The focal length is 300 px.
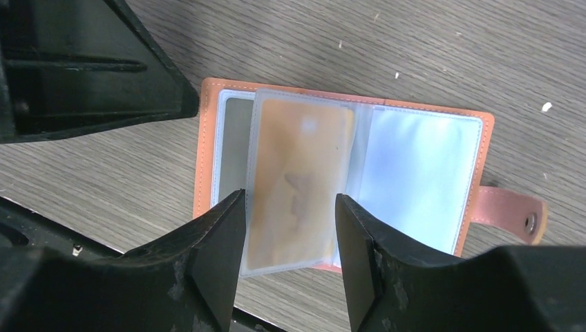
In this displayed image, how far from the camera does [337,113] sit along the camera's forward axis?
0.524 feet

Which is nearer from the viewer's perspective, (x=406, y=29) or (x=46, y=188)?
(x=406, y=29)

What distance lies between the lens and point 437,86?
0.526 feet

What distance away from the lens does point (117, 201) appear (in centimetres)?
19.0

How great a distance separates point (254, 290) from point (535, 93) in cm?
19.8

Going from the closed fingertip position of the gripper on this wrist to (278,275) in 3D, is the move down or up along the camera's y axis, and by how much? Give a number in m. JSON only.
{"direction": "down", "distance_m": 0.052}

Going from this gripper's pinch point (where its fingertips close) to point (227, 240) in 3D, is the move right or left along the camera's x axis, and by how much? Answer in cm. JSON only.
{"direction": "left", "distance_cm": 2.1}

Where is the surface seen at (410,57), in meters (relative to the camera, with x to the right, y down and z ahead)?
(0.062, -0.058, 0.159)

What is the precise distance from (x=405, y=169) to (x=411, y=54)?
0.203 feet

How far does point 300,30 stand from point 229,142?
7.4cm

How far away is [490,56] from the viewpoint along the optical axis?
0.509 ft

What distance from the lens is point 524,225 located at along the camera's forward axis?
0.15 metres

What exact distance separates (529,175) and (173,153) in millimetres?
205

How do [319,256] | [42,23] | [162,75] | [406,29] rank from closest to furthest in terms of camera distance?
[42,23], [162,75], [406,29], [319,256]

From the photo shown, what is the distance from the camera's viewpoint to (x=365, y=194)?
16.7 cm

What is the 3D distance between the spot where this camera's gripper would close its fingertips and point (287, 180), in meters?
0.02

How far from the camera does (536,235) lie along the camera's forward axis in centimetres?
14.7

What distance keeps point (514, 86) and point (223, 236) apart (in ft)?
0.54

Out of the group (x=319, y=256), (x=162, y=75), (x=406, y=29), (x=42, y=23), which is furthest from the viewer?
(x=319, y=256)

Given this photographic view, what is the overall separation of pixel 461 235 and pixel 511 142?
0.06 meters

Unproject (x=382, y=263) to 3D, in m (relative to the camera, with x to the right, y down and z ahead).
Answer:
(0.021, 0.023, 0.071)

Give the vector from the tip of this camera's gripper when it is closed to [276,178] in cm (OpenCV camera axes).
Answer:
(-0.7, -1.0, 1.5)

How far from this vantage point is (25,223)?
19.7 cm

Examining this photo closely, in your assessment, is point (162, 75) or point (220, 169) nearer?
point (162, 75)

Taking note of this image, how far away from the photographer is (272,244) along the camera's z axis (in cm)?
17.3

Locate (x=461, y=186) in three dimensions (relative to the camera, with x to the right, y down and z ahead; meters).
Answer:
(0.092, 0.011, 0.164)

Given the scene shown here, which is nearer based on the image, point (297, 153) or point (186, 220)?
point (297, 153)
